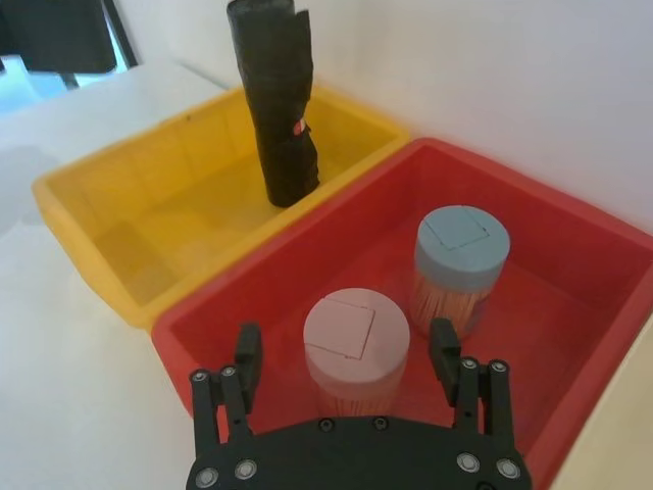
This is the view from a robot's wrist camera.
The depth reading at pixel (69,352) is 0.280 m.
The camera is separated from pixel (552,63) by 0.236 m.
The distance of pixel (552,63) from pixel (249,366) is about 0.240 m.
